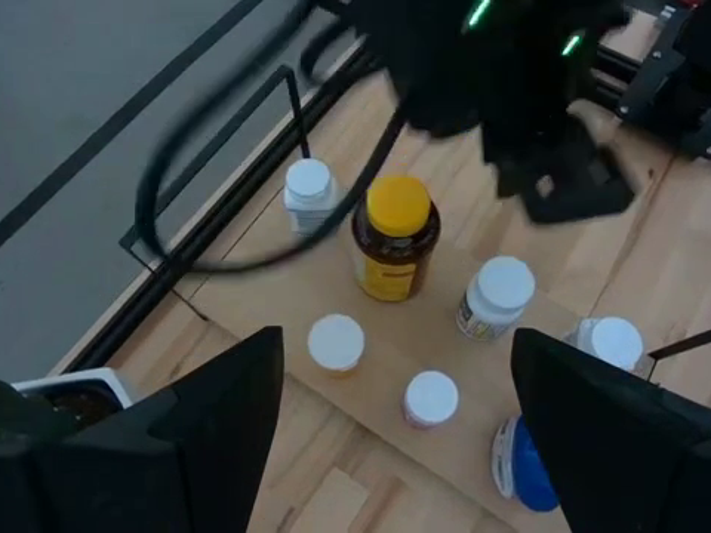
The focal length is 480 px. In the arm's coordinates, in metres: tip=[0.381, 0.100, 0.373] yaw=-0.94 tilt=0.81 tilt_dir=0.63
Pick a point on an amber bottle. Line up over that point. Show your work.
Amber bottle: at (396, 240)
Going straight down, the gripper lands at: (378, 469)
Offset right in the picture ~ 0.013 m
Offset up in the picture ~ 0.149 m
Picture right, in the arm's axes = (cos(yaw), sin(yaw)) = (cos(-0.94), sin(-0.94)) = (0.590, -0.808)
Picture up, in the arm's axes = (-sin(yaw), cos(yaw)) = (0.808, 0.590)
Move = offset right * picture right + offset up * picture up = 0.013 * (0.590, -0.808) + 0.149 * (0.808, 0.590) = (0.128, 0.077) m
Target = tip + move = (0.381, 0.100) + (0.128, 0.077) = (0.509, 0.177) m
Distance to move = sqrt(0.128**2 + 0.077**2) = 0.149 m
Lined up to begin with (within 0.02 m)? 0.149 >= 0.02, so no
